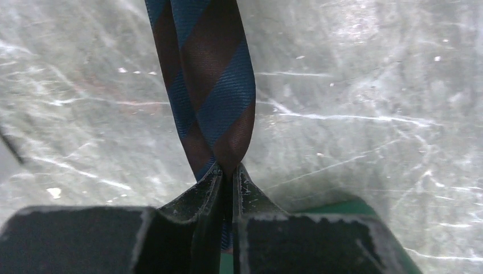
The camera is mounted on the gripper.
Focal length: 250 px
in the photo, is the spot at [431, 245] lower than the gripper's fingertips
Yes.
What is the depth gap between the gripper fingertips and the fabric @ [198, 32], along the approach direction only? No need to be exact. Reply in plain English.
Around 0.05 metres to go.
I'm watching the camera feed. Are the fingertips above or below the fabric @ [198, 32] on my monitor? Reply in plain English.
The fingertips appear below the fabric @ [198, 32] in the image.
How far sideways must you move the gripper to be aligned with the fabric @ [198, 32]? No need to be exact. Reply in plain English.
Just about 0.02 metres left.
